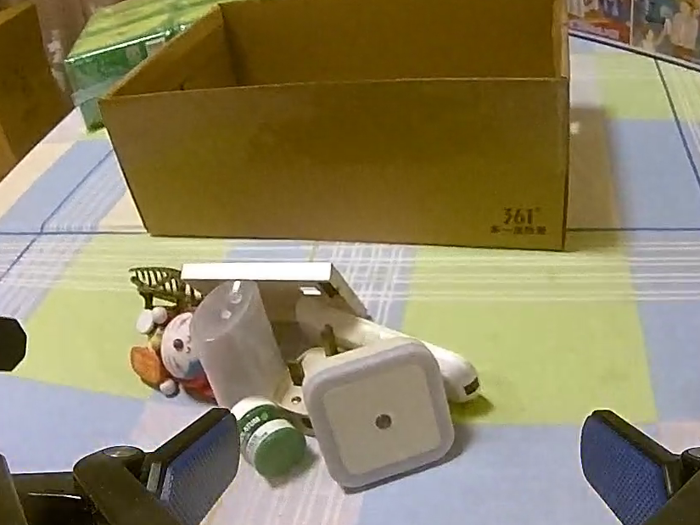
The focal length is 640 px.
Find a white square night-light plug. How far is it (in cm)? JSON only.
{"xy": [377, 405], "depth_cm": 28.9}
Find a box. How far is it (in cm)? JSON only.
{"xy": [405, 114], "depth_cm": 38.1}
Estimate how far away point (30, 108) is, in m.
1.210
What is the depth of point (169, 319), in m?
0.364
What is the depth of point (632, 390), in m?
0.331
